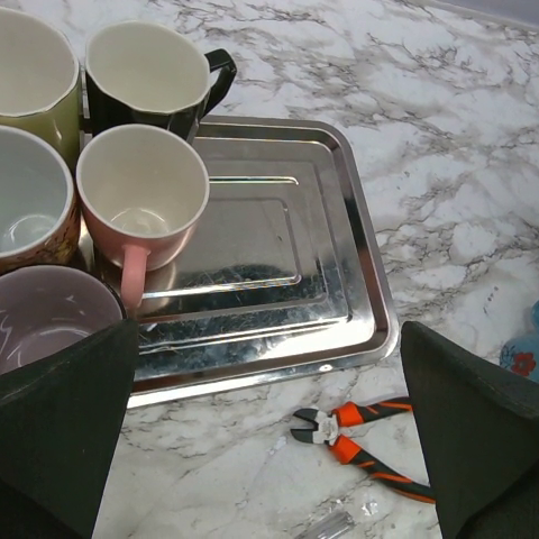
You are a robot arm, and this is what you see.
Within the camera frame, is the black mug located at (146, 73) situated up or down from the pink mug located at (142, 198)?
Up
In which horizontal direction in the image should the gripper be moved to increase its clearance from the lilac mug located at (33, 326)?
Right
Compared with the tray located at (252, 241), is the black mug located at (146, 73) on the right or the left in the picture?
Left
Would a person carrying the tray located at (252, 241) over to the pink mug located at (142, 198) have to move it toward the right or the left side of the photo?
Left
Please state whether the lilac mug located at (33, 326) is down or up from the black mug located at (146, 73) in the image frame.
Down
